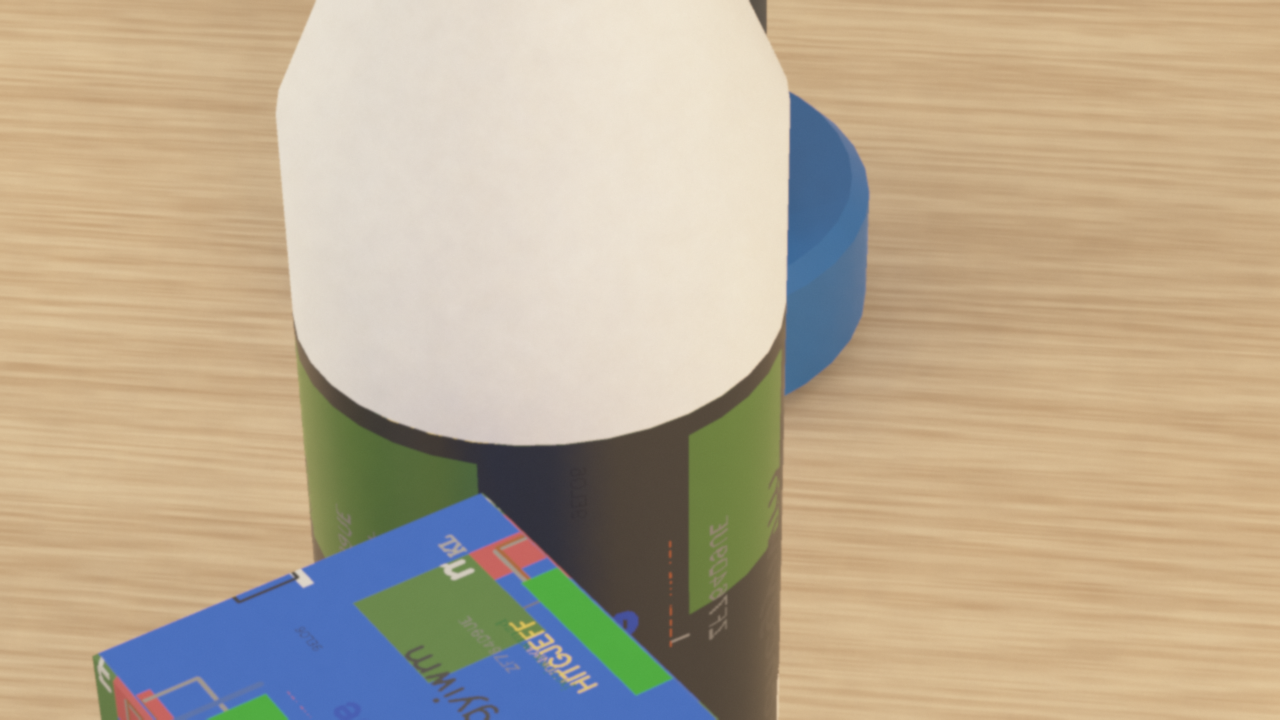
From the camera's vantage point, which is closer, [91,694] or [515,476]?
[515,476]

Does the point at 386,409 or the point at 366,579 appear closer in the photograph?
the point at 366,579

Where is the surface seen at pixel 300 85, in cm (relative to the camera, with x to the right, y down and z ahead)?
(-4.9, -4.0, 48.2)

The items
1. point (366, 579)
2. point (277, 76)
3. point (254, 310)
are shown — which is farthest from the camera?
point (277, 76)

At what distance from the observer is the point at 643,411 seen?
48.5 centimetres

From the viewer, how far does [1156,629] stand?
68.0 cm

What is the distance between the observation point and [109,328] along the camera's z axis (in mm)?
769

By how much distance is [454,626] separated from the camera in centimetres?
42.9

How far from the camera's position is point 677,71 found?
46.6 centimetres

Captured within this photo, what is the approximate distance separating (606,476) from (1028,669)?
8.02 inches

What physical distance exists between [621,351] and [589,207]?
2.5cm

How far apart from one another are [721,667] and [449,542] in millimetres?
94

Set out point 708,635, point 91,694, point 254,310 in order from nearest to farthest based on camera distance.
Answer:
point 708,635, point 91,694, point 254,310

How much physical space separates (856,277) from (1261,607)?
0.405 ft

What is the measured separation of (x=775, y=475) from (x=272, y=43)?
38.3 centimetres

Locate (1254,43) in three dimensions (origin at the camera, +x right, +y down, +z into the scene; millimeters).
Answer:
(160, -82, 868)

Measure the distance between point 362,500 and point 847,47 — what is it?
39.1 cm

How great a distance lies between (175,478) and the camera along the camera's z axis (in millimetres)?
723

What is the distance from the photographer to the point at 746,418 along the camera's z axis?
19.78 inches

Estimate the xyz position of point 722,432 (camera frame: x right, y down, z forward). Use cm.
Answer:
(1.2, 1.1, 49.8)

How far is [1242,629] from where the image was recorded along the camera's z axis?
0.679 meters

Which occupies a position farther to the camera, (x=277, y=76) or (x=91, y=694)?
(x=277, y=76)

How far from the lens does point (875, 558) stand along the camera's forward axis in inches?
27.52
